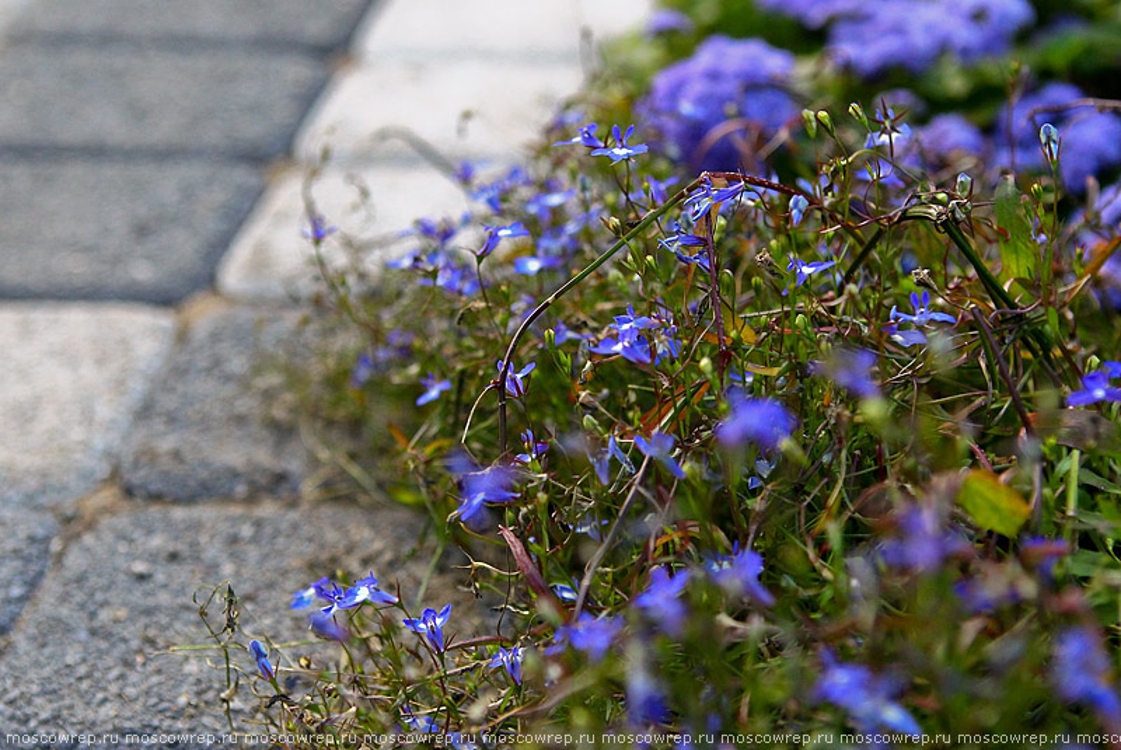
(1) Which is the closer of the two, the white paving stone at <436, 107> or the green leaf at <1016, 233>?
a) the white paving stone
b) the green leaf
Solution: b)
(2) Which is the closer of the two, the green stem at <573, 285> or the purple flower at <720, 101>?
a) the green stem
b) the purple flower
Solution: a)
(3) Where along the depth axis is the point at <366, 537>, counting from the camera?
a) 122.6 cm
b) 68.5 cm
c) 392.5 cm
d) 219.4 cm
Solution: b)
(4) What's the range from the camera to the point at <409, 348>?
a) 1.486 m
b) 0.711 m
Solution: b)
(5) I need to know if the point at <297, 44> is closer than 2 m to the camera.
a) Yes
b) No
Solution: a)
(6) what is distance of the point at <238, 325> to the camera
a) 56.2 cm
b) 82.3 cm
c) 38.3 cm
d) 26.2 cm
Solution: b)
